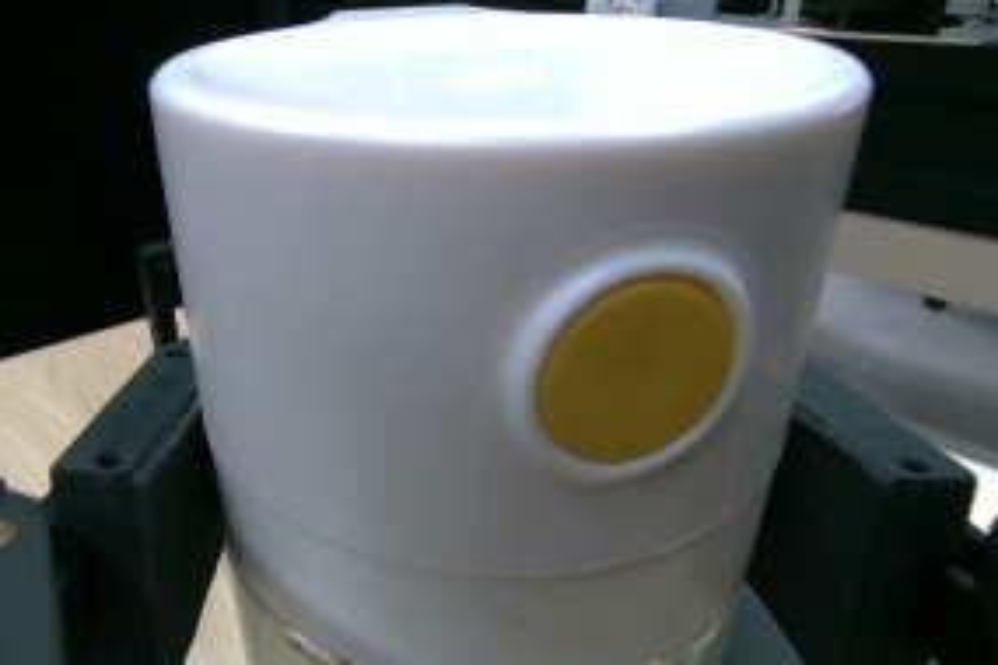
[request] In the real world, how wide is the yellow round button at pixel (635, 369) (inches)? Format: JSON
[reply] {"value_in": 0.6}
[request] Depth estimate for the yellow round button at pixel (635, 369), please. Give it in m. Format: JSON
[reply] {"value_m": 0.050}
